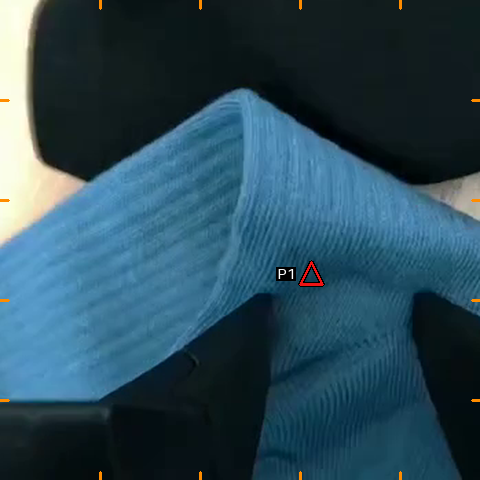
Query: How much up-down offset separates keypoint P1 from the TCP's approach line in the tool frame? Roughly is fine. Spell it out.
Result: twelve millimetres up
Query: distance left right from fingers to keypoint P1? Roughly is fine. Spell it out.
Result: eight millimetres to the left
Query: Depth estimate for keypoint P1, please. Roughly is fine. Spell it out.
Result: one hundred millimetres
